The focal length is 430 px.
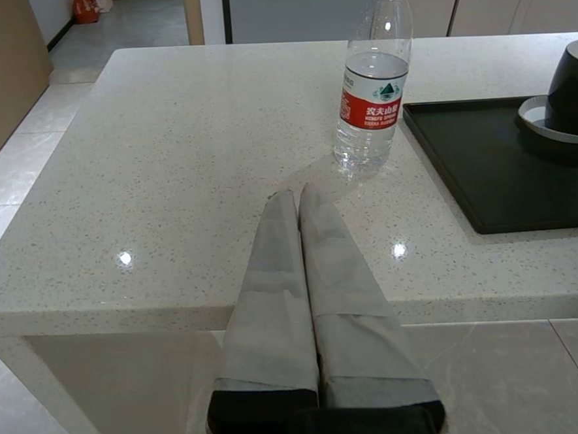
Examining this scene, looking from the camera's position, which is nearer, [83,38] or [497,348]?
[497,348]

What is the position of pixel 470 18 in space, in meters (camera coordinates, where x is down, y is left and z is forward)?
(-0.879, -0.798, 1.941)

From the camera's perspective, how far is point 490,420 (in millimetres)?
1149

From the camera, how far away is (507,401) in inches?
46.58

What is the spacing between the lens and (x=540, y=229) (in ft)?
1.405

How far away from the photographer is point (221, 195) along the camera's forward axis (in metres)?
0.463

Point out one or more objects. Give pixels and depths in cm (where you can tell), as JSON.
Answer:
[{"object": "tray", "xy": [525, 183], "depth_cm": 48.1}, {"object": "cream counter", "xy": [198, 150], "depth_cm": 52.9}, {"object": "clear water bottle", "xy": [373, 85]}]

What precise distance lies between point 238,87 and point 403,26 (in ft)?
1.077

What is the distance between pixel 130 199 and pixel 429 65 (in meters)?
0.541

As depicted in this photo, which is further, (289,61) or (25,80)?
(25,80)

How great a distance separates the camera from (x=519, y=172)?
1.623ft

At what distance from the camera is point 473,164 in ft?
1.662

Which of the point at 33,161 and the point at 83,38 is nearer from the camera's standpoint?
the point at 33,161

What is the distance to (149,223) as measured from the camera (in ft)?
1.401

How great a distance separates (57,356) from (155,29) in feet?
13.005

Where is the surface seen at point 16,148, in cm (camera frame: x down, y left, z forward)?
(-39.3, 157.1, 228.4)

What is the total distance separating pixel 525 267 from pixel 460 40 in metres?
0.566

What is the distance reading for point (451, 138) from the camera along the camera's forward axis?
0.546 metres
